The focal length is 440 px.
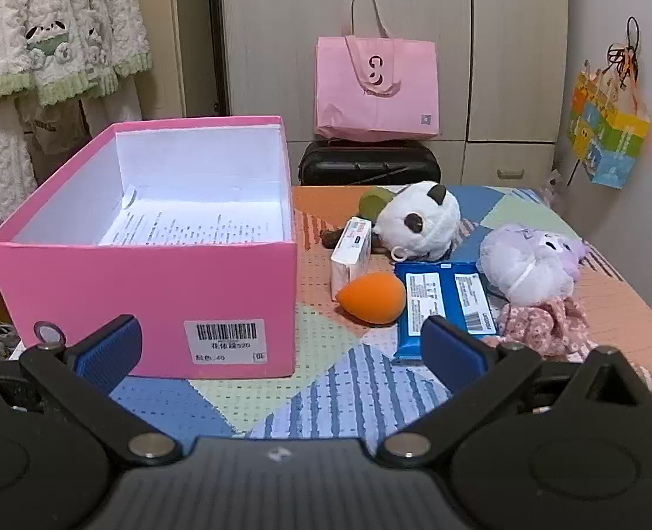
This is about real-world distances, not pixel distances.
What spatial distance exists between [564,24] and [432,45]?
498mm

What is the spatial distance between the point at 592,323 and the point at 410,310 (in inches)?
6.87

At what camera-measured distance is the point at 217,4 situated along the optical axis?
1.000 metres

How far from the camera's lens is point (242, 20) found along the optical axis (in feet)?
3.326

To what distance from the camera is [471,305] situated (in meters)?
0.338

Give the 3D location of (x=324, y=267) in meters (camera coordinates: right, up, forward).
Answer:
(-0.002, -0.002, 0.416)

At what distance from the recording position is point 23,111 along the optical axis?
77.5cm

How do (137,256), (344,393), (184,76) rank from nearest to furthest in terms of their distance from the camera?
(137,256), (344,393), (184,76)

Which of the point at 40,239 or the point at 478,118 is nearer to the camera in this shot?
the point at 40,239

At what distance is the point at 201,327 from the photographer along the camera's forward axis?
0.860ft

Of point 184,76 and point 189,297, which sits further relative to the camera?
point 184,76

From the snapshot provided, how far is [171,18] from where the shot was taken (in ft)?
3.532

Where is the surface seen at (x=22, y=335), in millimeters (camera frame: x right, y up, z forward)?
(-216, -58, 257)

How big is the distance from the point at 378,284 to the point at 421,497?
0.283 metres

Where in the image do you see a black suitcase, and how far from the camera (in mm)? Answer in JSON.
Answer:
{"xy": [369, 164], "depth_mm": 1044}

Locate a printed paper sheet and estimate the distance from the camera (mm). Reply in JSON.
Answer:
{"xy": [197, 225], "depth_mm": 470}

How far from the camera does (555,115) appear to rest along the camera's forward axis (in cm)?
121.5

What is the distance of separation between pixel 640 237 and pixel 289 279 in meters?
1.019

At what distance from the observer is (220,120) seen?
464 millimetres
